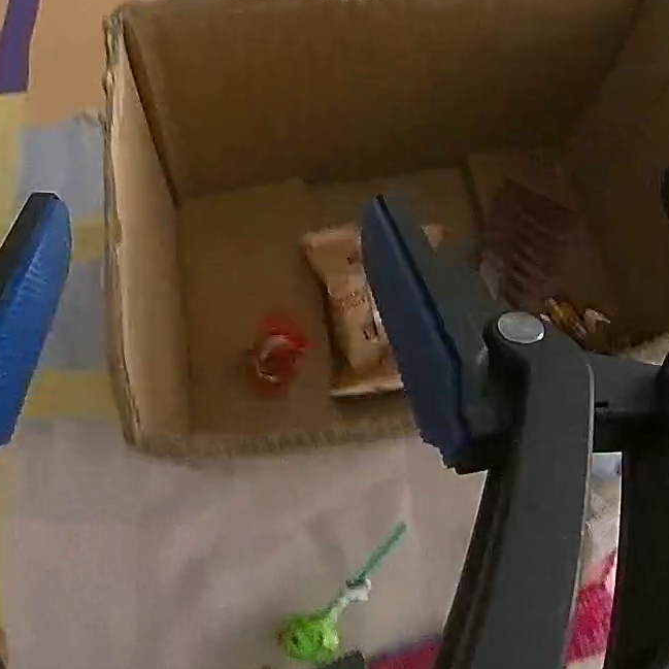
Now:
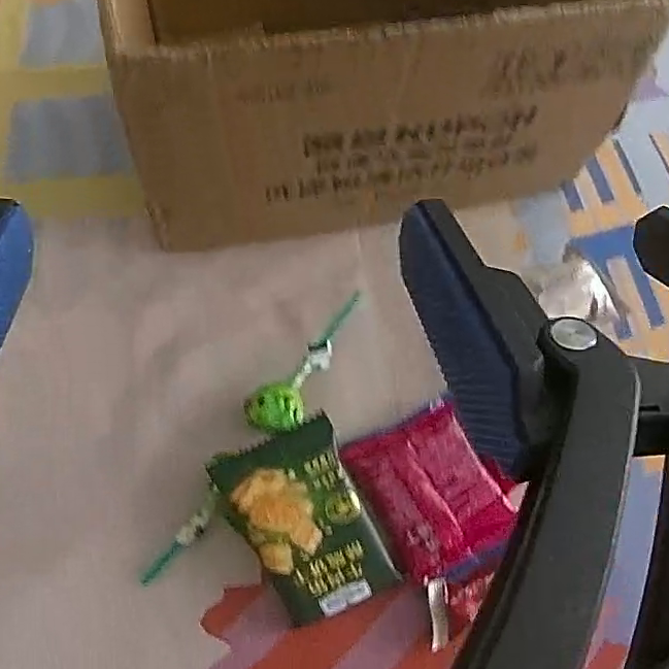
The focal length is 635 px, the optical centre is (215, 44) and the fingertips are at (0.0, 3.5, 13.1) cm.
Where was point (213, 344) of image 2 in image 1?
[242, 564]
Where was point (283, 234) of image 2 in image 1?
[317, 446]
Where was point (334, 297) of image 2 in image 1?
[373, 521]
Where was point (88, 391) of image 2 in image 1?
[109, 602]
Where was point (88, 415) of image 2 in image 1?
[110, 626]
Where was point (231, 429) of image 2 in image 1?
[263, 648]
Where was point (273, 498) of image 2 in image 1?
out of view
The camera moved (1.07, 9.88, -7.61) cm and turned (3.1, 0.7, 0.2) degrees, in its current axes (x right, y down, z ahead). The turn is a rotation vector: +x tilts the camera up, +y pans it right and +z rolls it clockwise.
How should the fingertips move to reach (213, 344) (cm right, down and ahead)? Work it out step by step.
Match in image 1: (242, 564)
Lens distortion: too large to triangulate
Depth by eye: about 27.2 cm
Right of the camera: about -0.1 cm
Down from the camera: about 14.0 cm
From the fingertips = (right, down, depth) - fingertips = (-0.1, 14.0, 27.2) - (0.0, 3.5, 13.1) = (-0.1, 10.5, 14.1) cm
Between the fingers? no
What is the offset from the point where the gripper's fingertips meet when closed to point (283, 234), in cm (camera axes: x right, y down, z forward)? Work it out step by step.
Match in image 1: (317, 446)
Lens distortion: too large to triangulate
Depth by eye: about 30.2 cm
Right of the camera: about 3.4 cm
Down from the camera: about 9.4 cm
From the fingertips = (right, down, depth) - fingertips = (3.4, 9.4, 30.2) - (0.0, 3.5, 13.1) = (3.4, 5.9, 17.1) cm
Between the fingers? no
